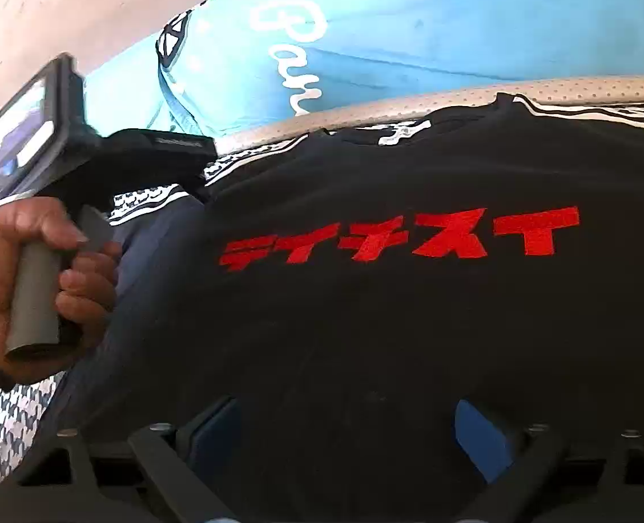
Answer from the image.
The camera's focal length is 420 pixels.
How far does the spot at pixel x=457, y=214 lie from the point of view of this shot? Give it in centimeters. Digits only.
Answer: 22.5
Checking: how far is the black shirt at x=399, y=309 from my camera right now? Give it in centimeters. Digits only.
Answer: 19.5
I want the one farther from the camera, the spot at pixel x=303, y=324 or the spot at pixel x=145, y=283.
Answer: spot at pixel x=145, y=283
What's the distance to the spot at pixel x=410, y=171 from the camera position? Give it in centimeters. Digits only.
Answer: 26.7
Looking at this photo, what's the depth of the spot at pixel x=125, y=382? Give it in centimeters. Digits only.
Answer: 23.5
